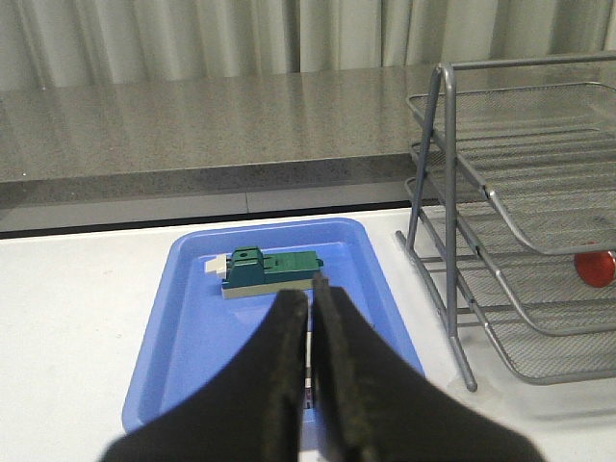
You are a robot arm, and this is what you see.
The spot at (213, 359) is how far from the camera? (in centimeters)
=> Around 48.1 cm.
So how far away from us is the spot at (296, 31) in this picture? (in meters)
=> Maybe 1.096 m.
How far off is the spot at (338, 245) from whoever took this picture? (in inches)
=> Depth: 25.5 in.
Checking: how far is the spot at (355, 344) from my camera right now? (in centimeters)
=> About 8.3 cm.
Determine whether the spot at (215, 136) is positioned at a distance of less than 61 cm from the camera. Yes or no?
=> no
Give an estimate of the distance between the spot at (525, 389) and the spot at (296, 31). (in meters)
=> 0.904 m
